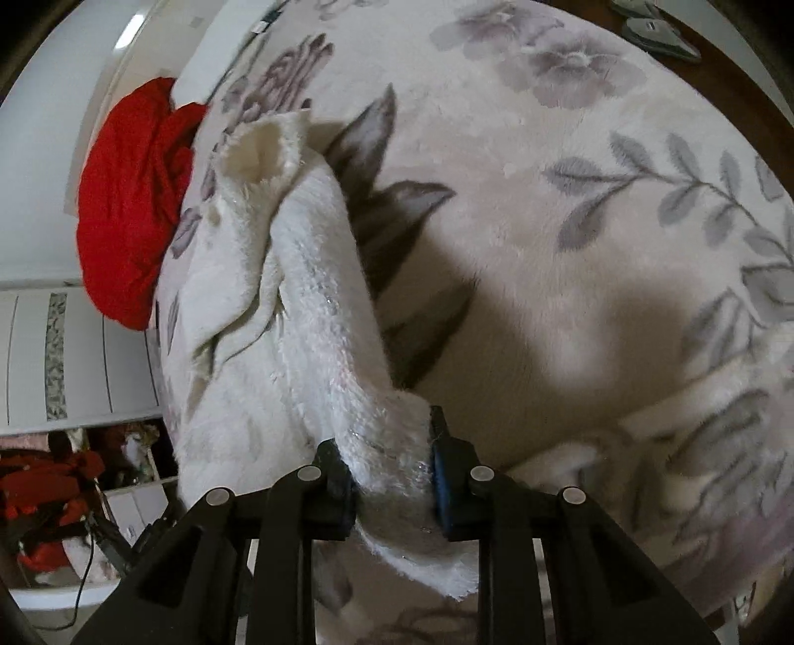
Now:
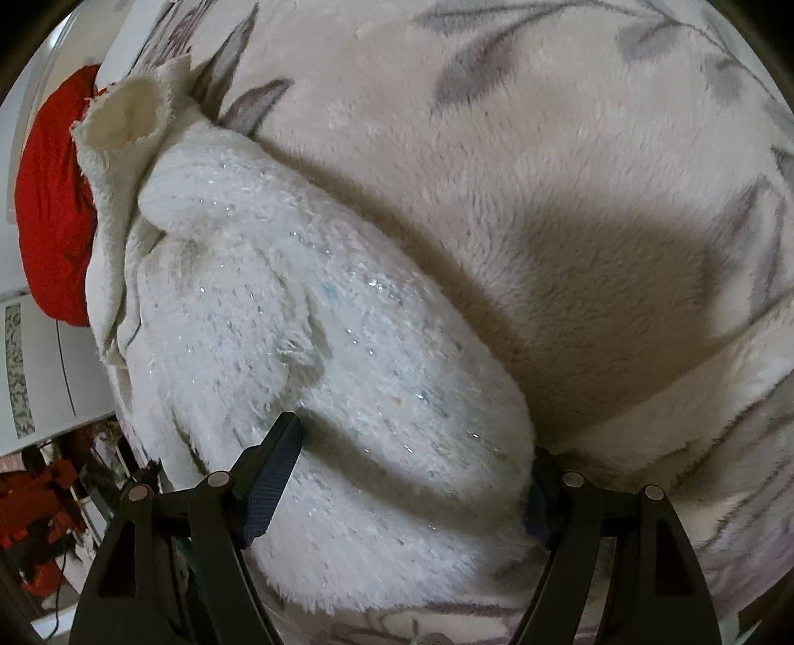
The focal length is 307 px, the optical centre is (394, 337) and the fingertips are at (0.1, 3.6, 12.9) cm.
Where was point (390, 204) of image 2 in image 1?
[530, 308]
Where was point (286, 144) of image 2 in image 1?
[454, 244]
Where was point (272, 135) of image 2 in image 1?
[440, 233]
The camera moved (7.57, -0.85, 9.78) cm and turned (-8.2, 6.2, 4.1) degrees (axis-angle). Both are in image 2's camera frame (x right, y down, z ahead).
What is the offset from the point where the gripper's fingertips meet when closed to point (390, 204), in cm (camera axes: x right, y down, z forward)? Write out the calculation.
In image 1: (530, 308)
Lens distortion: too large to triangulate
Depth by eye ≈ 11.0 cm
Right of the camera ≈ -0.1 cm
Down from the camera ≈ -5.1 cm
Offset = (right, down, depth) - fingertips = (-0.1, -5.1, 11.0) - (0.1, 3.6, 12.9) = (-0.2, -8.7, -1.9) cm
Between the fingers? no
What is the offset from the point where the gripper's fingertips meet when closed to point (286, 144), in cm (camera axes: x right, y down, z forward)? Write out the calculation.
In image 1: (454, 244)
Lens distortion: too large to triangulate
Depth by eye ≈ 13.4 cm
Right of the camera ≈ -5.8 cm
Down from the camera ≈ -10.4 cm
Offset = (right, down, depth) - fingertips = (-5.8, -10.4, 13.4) - (0.1, 3.6, 12.9) = (-5.9, -14.0, 0.5) cm
Between the fingers? no
